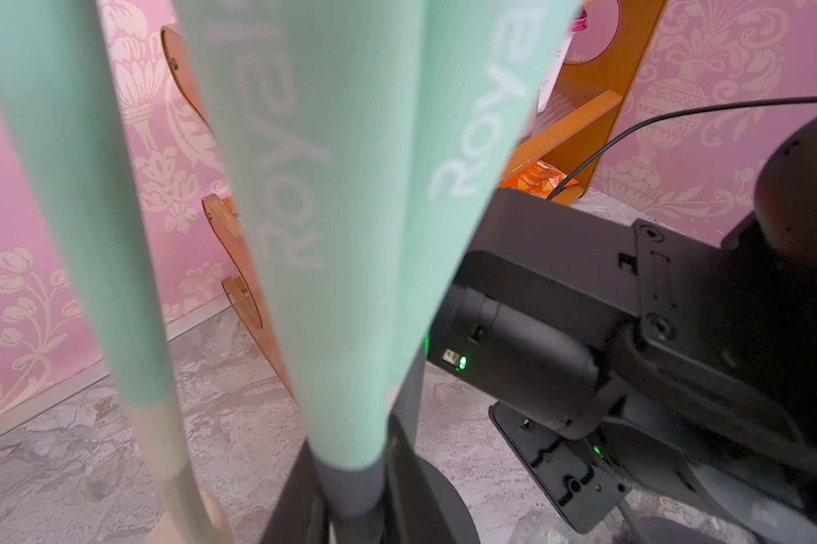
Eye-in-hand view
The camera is 36.4 cm above the floor.
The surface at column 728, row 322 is 27.2 cm above the floor.
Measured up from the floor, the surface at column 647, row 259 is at 27.6 cm.
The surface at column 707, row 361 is 27.3 cm above the floor.
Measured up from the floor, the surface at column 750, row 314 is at 27.1 cm.
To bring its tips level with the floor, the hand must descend 26.4 cm.
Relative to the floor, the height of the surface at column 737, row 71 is 17.5 cm.
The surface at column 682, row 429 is 24.7 cm above the floor.
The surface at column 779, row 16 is 23.5 cm above the floor.
